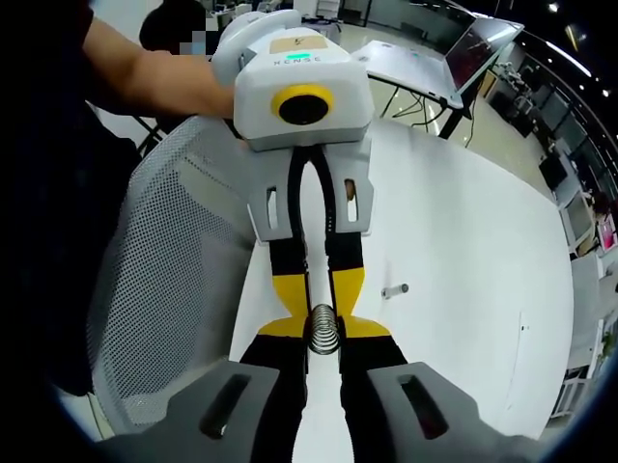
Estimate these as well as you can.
Q1. Say the depth of the small loose pin located at (395, 290). I need it in metres. Format: JSON
A1. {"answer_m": 0.233}

Q2. Say the depth of point (457, 340). I need it in metres. Format: JSON
A2. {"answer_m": 0.238}

Q3. Say the depth of point (428, 92). I need it in metres. Format: JSON
A3. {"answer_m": 0.279}

Q4. Say the depth of point (156, 153). I need it in metres. Format: JSON
A4. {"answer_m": 0.154}

Q5. Say the depth of point (326, 99). I need it in metres. Format: JSON
A5. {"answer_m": 0.076}

